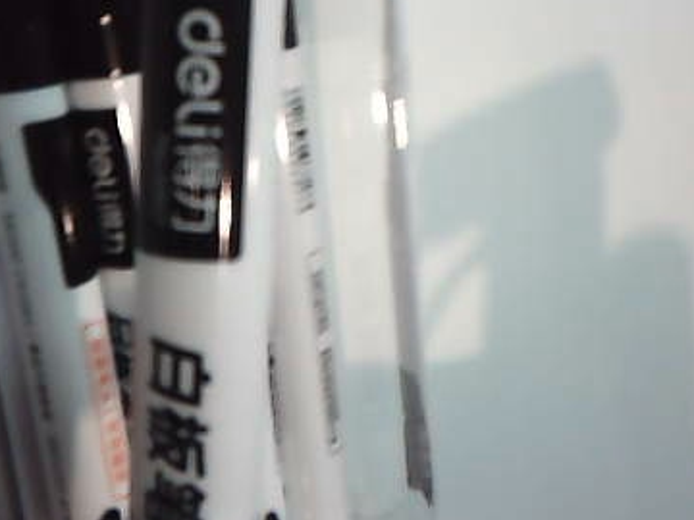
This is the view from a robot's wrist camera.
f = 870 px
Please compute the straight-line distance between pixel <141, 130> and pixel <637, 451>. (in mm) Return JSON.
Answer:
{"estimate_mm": 251}
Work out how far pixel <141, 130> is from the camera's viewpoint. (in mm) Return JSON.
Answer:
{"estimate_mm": 86}
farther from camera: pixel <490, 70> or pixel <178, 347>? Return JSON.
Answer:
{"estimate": "pixel <490, 70>"}
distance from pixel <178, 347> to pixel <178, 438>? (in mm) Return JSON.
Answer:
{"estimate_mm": 9}
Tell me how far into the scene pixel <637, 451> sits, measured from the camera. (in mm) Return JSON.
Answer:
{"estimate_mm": 297}
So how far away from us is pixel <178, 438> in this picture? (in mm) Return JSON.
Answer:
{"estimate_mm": 89}
